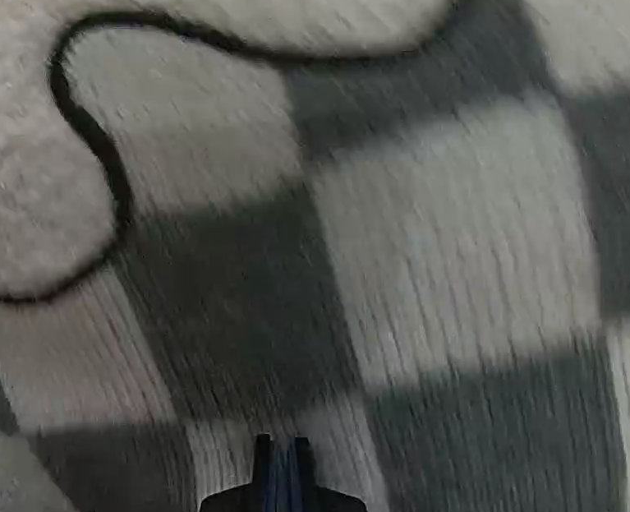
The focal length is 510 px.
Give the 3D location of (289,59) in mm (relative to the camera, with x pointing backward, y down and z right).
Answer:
(-106, -44, -5)

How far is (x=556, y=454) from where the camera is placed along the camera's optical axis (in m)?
0.108

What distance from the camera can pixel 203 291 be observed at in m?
0.114

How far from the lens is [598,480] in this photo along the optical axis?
10.8 cm

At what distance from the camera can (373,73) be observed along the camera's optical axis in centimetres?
10.5

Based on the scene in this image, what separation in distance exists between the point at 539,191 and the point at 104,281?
103 millimetres

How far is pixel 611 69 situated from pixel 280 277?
9.3 cm

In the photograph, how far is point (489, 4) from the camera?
0.100 m

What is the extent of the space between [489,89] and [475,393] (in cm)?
6.8

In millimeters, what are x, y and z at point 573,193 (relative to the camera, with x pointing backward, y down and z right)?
(-102, -15, 58)

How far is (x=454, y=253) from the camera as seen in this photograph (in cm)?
10.6

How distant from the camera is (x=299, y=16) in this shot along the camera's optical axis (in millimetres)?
104

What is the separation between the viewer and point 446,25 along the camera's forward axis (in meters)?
0.102

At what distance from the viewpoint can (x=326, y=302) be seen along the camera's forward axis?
11.0cm

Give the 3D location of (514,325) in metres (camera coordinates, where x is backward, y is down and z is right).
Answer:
(-0.106, 0.014, 0.045)

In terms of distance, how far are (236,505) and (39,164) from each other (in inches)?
3.71

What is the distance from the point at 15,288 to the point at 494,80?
0.129 metres

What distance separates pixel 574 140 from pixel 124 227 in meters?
0.106
